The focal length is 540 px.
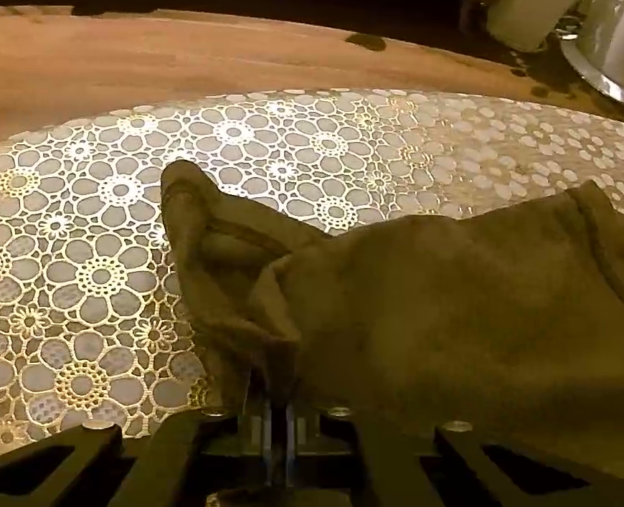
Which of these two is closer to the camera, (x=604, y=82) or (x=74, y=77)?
(x=74, y=77)

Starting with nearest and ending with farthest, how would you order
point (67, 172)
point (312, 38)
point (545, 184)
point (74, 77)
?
point (67, 172)
point (545, 184)
point (74, 77)
point (312, 38)

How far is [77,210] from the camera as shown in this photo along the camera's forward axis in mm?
209

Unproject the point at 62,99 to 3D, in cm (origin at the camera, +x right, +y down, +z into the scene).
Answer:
(-47.0, -29.7, 92.3)

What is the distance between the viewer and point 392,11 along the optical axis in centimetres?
136.7

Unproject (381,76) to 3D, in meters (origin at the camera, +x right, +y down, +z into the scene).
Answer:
(0.161, -0.400, 1.176)

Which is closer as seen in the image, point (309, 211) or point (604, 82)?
point (309, 211)

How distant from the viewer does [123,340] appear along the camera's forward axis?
0.181 metres

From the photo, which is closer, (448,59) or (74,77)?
(74,77)

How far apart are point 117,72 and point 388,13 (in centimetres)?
75.4

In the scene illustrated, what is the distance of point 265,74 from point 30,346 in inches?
39.43

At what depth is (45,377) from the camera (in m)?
0.166

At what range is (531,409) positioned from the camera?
0.171 m

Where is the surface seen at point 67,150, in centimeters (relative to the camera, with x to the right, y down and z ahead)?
(-11.1, -4.7, 22.6)

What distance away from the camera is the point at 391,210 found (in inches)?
9.70

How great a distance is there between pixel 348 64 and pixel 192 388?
110.8 centimetres

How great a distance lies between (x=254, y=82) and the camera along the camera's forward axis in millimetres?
1063

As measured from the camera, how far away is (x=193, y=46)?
1.091 meters

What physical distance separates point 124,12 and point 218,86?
0.355 metres

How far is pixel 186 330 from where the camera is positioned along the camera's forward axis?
18.9cm

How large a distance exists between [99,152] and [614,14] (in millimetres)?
1621

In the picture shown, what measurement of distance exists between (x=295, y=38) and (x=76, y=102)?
1.739 ft

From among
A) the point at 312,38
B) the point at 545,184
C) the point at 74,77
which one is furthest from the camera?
the point at 312,38
